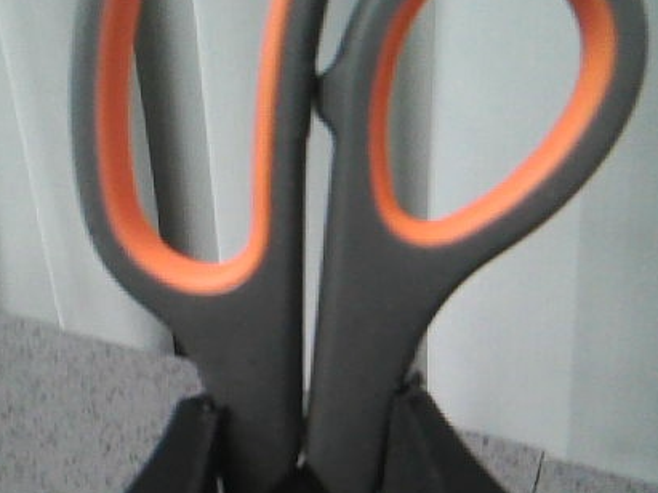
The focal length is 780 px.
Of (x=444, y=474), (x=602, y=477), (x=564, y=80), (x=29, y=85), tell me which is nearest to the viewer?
(x=444, y=474)

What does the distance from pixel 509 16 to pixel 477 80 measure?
3.0cm

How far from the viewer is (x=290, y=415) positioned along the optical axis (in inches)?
4.02

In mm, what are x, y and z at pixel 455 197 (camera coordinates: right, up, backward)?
(59, 23, -368)

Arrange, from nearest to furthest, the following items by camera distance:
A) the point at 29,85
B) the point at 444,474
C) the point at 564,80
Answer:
the point at 444,474 < the point at 564,80 < the point at 29,85

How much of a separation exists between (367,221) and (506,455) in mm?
322

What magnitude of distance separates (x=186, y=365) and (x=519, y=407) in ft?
0.604

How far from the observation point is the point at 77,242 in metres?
0.457

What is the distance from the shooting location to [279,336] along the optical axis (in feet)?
0.322

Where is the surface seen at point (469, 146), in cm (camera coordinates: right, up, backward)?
(6.3, 4.5, -35.5)

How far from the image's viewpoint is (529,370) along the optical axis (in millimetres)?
382

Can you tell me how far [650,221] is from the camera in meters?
0.341

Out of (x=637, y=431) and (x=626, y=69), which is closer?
(x=626, y=69)

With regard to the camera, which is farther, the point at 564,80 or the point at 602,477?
the point at 602,477

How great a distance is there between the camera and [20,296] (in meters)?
0.524

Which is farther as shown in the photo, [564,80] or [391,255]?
[564,80]

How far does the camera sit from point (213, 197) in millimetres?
416

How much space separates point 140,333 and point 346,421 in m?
0.391

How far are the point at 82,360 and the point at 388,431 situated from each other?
377 mm

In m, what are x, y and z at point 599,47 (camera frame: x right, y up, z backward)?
(0.030, 0.022, -0.090)

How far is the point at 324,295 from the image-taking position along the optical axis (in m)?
0.098

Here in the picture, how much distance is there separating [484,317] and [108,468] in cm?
19.3

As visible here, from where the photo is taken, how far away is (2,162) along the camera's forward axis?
19.49 inches
